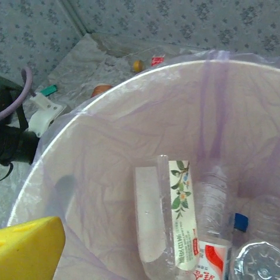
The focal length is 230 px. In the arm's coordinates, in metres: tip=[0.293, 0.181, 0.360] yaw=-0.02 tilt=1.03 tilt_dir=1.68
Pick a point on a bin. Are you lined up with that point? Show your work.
Bin: at (103, 105)
Where the gripper would land if it went straight down: (215, 265)
Offset right in the picture: about -0.076 m
Offset up in the picture: about 0.118 m
Picture right, in the arm's axes = (cos(yaw), sin(yaw)) = (cos(-0.02), sin(-0.02)) = (1.000, -0.020)
Picture up, in the arm's axes = (-sin(yaw), cos(yaw)) = (0.020, 1.000)
Move = offset right * picture right + offset up * picture up = -0.076 * (1.000, -0.020) + 0.118 * (0.020, 1.000) = (-0.074, 0.120) m
New position = tip + move = (0.293, 0.181) + (-0.074, 0.120) = (0.219, 0.301) m
Length of the move = sqrt((-0.074)^2 + 0.120^2) = 0.141 m
Lined up (within 0.02 m)? 0.141 >= 0.02, so no
